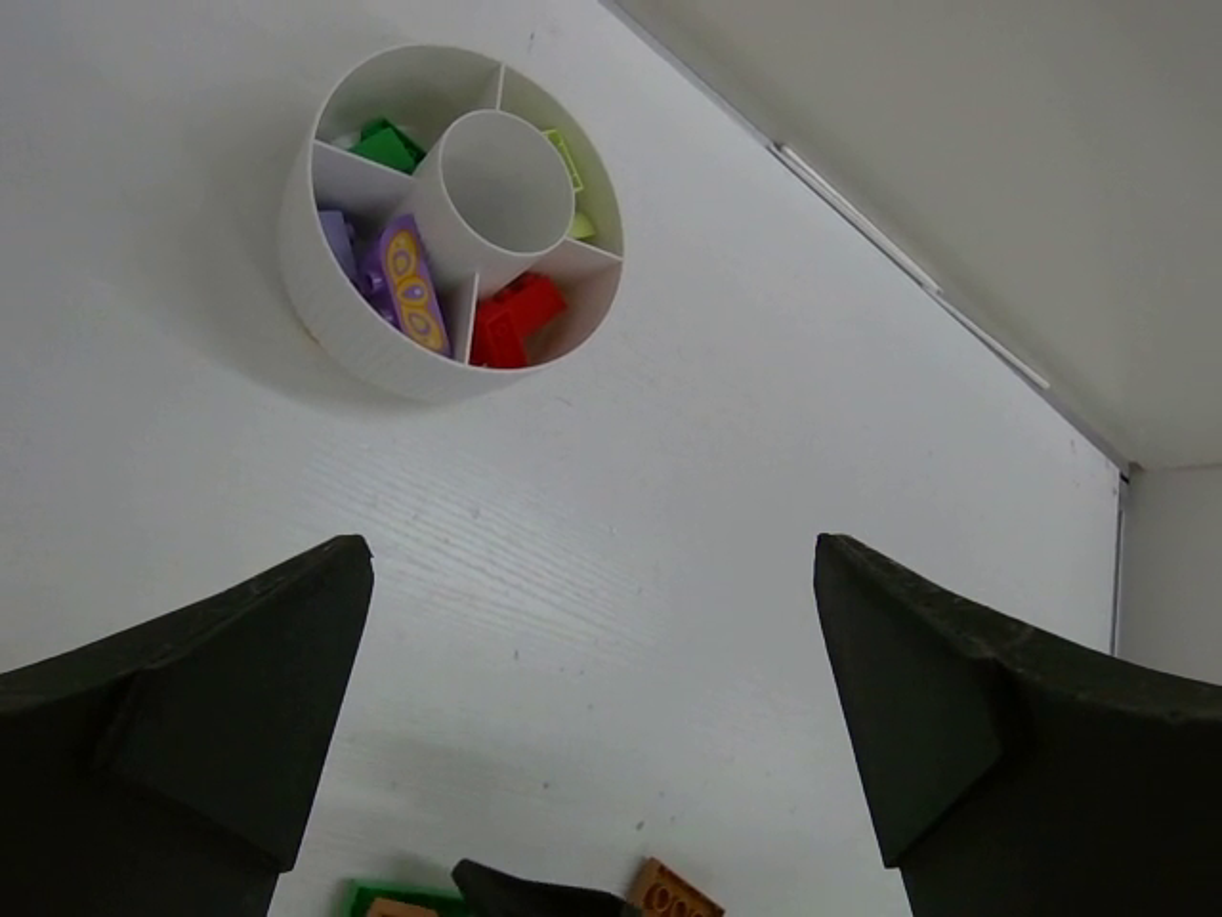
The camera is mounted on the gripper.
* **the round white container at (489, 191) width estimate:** 6 inches
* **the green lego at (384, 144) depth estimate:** 13 inches
